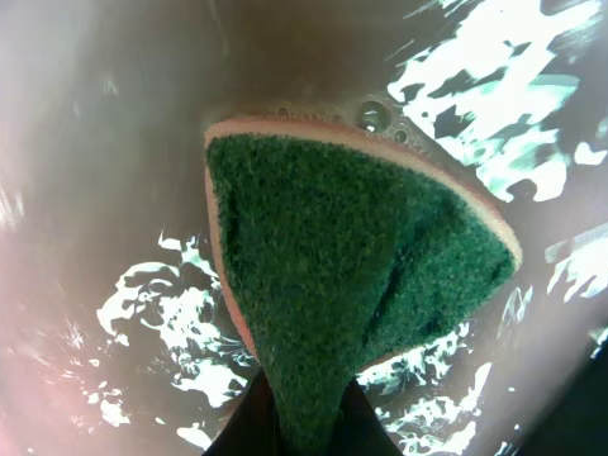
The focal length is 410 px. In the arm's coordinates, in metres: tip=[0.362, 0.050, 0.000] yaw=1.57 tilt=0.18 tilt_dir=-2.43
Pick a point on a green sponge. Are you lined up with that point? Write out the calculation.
Green sponge: pixel (338, 265)
Going straight down, the gripper lands at: (298, 375)
Gap right in the picture ≈ 0.008 m
Gap up in the picture ≈ 0.031 m
Picture right, in the arm's axes = (cos(yaw), sin(yaw)) = (cos(1.57), sin(1.57)) = (0.001, 1.000)
Picture up, in the arm's axes = (-sin(yaw), cos(yaw)) = (-1.000, 0.001)
Move = gap right * picture right + gap up * picture up = 0.008 * (0.001, 1.000) + 0.031 * (-1.000, 0.001) = (-0.031, 0.008) m
Target = tip + move = (0.362, 0.050) + (-0.031, 0.008) = (0.331, 0.058) m
Length of the move = sqrt((-0.031)^2 + 0.008^2) = 0.032 m
Lined up (within 0.02 m)? 0.032 >= 0.02, so no
